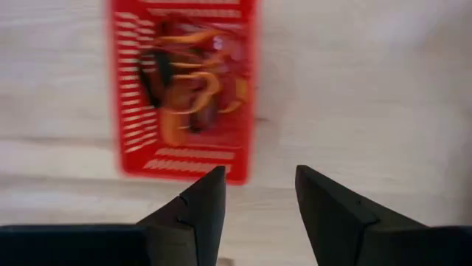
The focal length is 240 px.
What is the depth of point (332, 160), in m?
0.252
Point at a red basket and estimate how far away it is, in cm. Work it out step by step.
Location: (151, 159)
Edge pixels: (113, 92), (253, 92)
Apparent size = 253 - 113 = 140 px
Physical size ~ 12.6 cm
Depth = focal length * physical size / apparent size = 240 * 12.6 / 140 = 21.6 cm
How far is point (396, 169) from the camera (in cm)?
24.8
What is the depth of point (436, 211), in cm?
25.4
